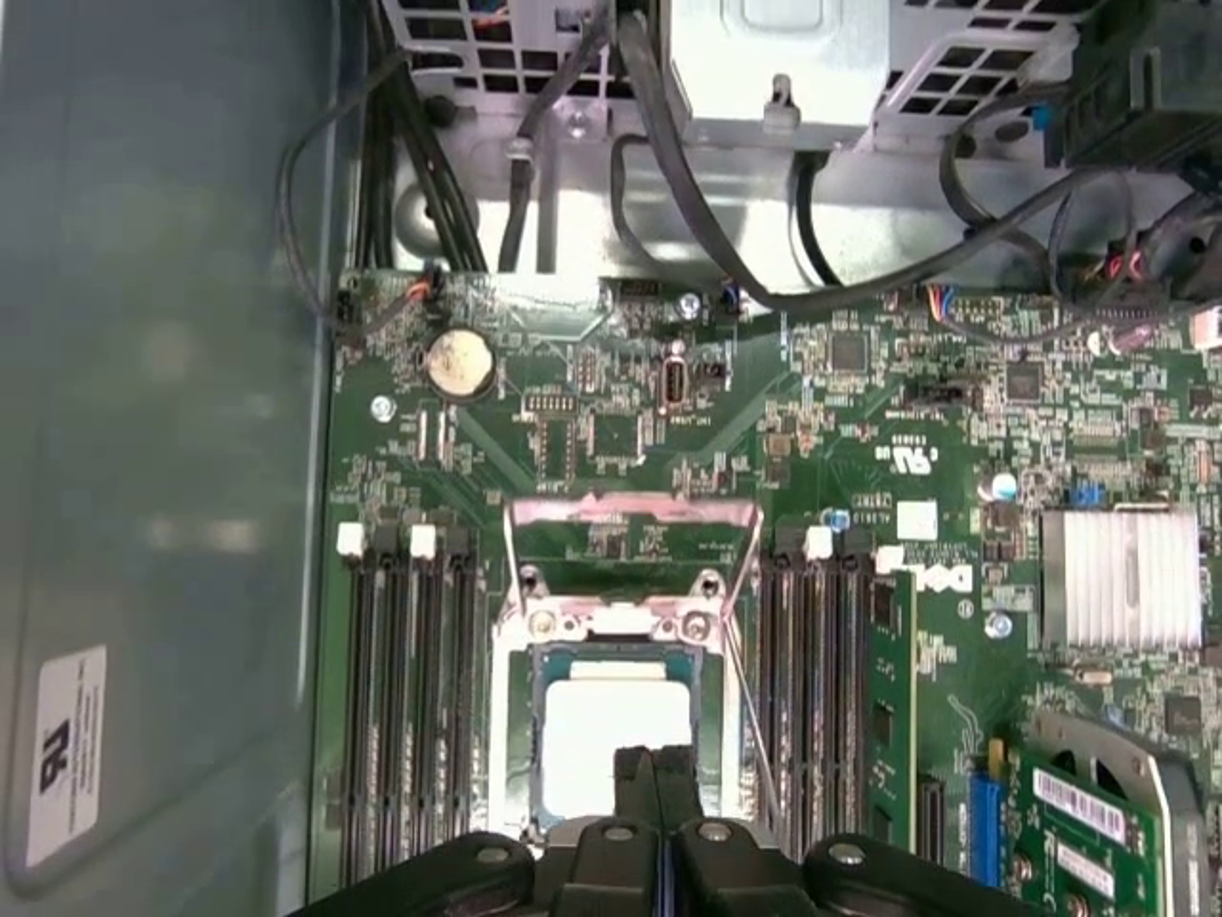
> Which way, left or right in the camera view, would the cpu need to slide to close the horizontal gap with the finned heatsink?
right
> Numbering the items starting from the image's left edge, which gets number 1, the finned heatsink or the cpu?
the cpu
